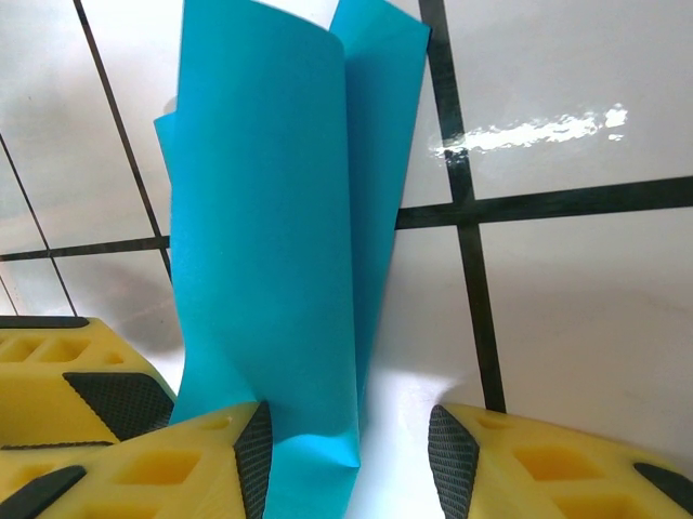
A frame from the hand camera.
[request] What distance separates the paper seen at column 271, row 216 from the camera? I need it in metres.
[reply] 0.067 m.
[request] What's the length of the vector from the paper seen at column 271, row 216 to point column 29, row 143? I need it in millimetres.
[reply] 155 mm.
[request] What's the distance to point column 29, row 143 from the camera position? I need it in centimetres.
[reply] 16.6 cm.
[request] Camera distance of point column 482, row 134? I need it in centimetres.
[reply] 6.5 cm.
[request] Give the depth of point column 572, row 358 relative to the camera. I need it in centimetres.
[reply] 6.9 cm.
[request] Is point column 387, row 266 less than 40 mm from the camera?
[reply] No.
